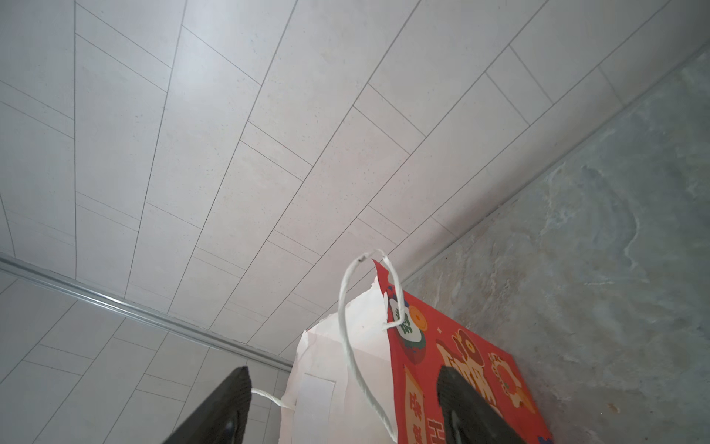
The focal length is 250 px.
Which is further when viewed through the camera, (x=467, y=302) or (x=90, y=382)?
(x=90, y=382)

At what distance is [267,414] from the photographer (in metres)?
0.810

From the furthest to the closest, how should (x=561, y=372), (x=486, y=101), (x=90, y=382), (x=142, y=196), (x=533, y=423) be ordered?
(x=90, y=382), (x=142, y=196), (x=486, y=101), (x=561, y=372), (x=533, y=423)

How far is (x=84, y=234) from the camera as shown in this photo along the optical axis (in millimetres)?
588

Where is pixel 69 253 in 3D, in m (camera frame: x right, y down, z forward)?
(-0.689, 0.031, 0.627)

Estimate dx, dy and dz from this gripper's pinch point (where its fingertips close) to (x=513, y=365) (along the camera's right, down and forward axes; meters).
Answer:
(0.229, 0.106, 0.236)

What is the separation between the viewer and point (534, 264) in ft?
1.234

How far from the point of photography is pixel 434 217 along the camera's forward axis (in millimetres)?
528

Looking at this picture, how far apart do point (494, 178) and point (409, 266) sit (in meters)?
0.254

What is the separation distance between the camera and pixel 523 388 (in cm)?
30.7

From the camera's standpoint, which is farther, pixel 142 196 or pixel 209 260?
pixel 209 260

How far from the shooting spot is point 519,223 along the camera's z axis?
426 mm

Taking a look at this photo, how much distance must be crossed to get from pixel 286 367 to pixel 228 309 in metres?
0.326

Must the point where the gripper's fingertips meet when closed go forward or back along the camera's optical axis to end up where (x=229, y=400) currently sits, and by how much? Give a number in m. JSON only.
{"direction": "back", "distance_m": 0.017}

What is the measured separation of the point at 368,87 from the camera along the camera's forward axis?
38.7cm

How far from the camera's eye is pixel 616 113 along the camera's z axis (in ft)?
1.283

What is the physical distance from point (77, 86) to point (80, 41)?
0.220 ft

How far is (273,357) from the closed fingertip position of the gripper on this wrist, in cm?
91.5

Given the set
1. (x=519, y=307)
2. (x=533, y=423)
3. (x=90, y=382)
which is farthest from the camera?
(x=90, y=382)

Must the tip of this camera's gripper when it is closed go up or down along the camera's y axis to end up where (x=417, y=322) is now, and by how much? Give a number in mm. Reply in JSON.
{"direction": "down", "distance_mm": 23}

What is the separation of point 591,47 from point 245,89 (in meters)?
0.502

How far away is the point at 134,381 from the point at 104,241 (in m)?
0.361

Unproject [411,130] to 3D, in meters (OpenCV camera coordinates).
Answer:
(0.118, -0.173, 0.425)

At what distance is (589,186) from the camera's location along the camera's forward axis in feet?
1.184

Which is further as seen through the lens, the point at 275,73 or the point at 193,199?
the point at 193,199

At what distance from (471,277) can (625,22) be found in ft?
1.253

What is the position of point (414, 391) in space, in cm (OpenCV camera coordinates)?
(5.2, 10.2, 17.8)
